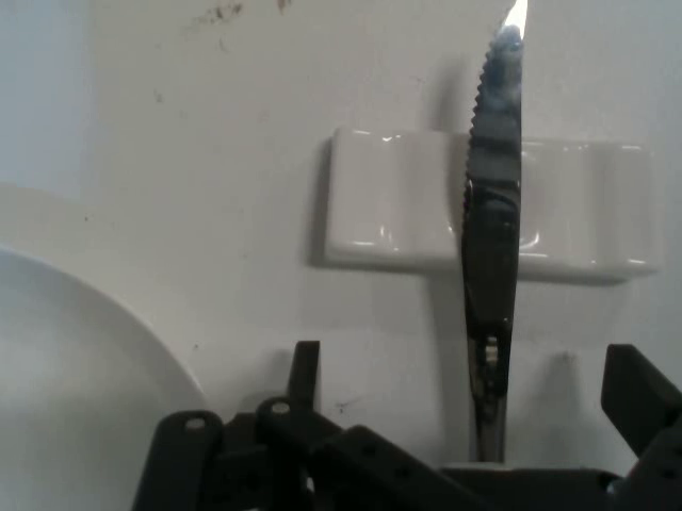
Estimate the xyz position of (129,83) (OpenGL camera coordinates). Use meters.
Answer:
(-0.071, 0.058, -0.218)

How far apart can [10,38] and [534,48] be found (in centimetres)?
17.8

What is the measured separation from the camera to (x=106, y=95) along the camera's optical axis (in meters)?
0.217

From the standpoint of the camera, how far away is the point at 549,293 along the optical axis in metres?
0.216

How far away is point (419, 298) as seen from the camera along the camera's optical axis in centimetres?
21.4

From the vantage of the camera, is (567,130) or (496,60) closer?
(496,60)

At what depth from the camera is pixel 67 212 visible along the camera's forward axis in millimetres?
213

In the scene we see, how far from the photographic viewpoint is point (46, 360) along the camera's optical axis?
202 millimetres

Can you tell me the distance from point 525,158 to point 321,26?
0.271 ft

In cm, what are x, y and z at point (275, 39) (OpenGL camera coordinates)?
(-2.3, 7.3, -22.1)

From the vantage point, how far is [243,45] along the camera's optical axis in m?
0.220

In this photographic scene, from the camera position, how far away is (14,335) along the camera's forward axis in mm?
202

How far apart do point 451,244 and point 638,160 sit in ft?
0.217

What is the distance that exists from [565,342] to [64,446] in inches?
6.39

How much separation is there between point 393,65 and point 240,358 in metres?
0.112

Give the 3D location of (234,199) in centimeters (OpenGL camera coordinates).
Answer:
(-3.6, 1.8, -21.5)

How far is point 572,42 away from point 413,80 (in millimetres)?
57

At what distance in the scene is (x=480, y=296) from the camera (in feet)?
0.658

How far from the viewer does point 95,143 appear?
215 mm

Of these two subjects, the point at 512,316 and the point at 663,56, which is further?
the point at 663,56
